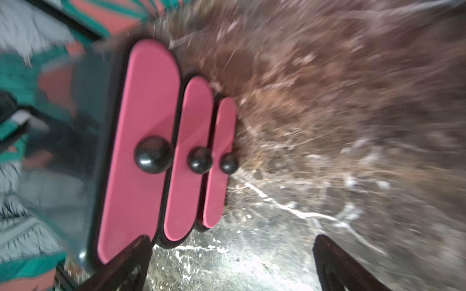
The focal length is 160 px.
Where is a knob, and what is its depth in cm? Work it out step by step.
Position in the image: (154, 149)
Edge pixels: (153, 136), (153, 173)
Size in the image = 173 - 136 = 37 px
Real size: about 2.9 cm
Distance from the camera = focal length * real size / size in the image = 160 * 2.9 / 37 = 12.5 cm
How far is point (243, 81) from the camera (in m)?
0.28
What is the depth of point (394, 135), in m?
0.18
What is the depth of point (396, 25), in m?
0.19
